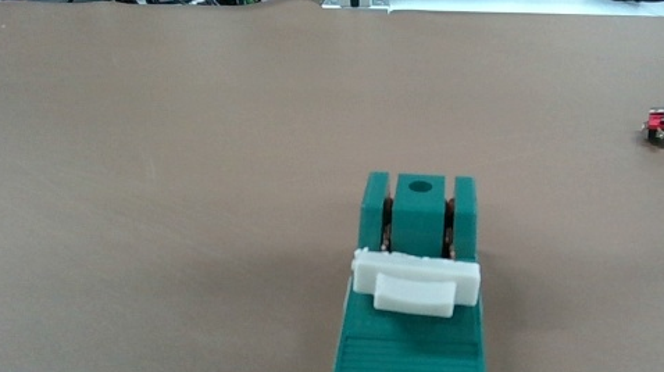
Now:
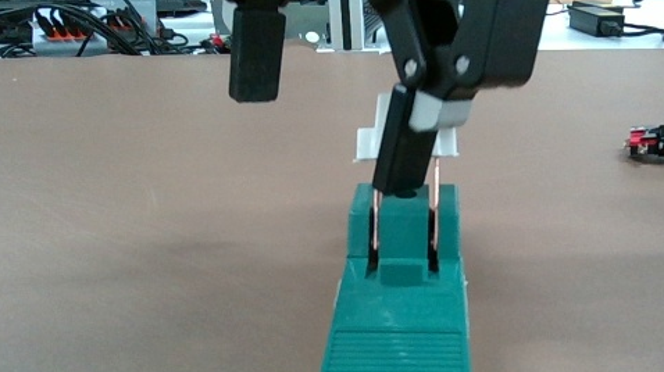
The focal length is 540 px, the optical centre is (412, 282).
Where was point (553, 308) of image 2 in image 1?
[566, 308]
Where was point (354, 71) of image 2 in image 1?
[362, 31]
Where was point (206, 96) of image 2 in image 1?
[206, 53]
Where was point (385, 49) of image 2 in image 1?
[394, 6]
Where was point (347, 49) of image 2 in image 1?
[355, 5]
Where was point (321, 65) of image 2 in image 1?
[327, 23]
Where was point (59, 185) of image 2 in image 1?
[53, 150]
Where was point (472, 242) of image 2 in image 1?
[484, 230]
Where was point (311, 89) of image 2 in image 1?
[317, 50]
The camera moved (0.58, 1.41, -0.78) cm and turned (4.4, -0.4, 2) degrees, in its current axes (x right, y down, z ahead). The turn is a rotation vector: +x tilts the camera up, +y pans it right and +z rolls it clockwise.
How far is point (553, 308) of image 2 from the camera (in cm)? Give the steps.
Match in image 1: (566, 308)
Lens distortion: small
With the camera's turn undone = (566, 308) rotated by (-4.4, 0.4, -2) degrees = (573, 344)
Parallax in y = 344 − 308 = 36 px
Pixels from centre = 344 − 282 = 62 px
Depth = (focal length × move down − pixels from centre × move ahead) / parallax = (540 × 1.41 − 62 × (-0.78)) / 36 = (761.4 − (-48.36)) / 36 = 809.76 / 36 = 22.5 cm
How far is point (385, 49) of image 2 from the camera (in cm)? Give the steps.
Match in image 1: (394, 6)
Lens distortion: small
With the camera's turn undone = (394, 6) rotated by (-4.4, 0.4, -2) degrees = (390, 57)
Parallax in y = 57 − 49 = 8 px, too small to triangulate
Depth ≈ 69.1 cm
